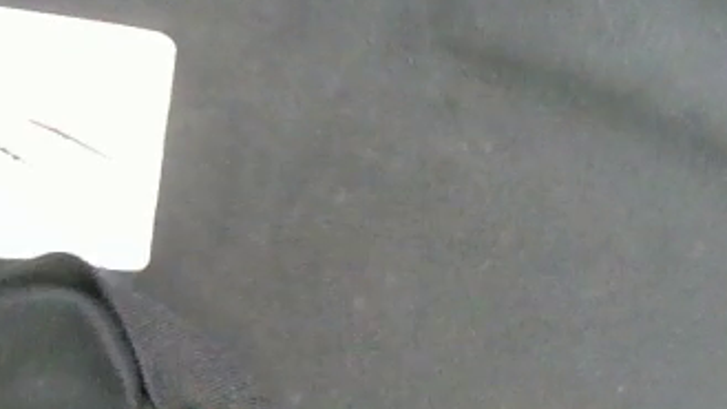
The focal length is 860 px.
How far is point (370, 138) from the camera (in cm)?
19.2
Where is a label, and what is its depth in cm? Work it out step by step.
Location: (34, 113)
Endpoints: (16, 256), (43, 14)
Span in the image = √((43 - 16)² + (256 - 14)²) = 244 px
Physical span ≈ 4.9 cm
Distance from the camera = focal length × physical span / span in the image = 860 × 4.9 / 244 = 17.3 cm
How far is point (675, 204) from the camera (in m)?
0.214
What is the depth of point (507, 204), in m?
0.203
